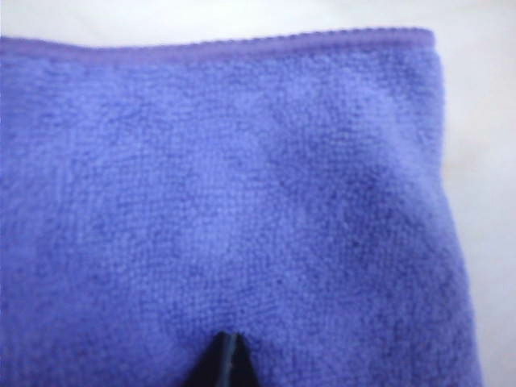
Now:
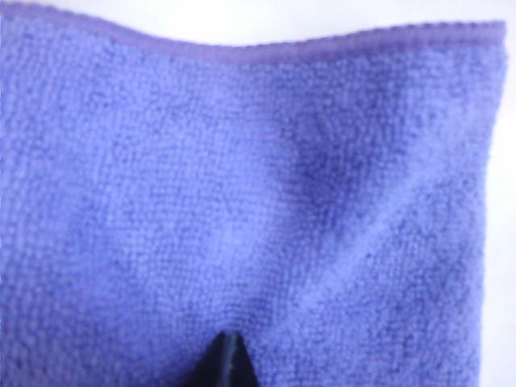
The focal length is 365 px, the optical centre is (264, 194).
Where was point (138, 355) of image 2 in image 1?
moved
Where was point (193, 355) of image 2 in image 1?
moved
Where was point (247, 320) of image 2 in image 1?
moved
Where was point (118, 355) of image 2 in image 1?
moved
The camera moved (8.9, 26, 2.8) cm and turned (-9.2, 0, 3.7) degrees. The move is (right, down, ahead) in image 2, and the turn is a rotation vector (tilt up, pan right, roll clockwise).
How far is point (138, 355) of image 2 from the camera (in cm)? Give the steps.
Match in image 1: it moved, so can't triangulate
Depth by eye ≈ 8.9 cm
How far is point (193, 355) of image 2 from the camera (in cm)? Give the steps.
Match in image 1: it moved, so can't triangulate
Depth by eye ≈ 9.3 cm
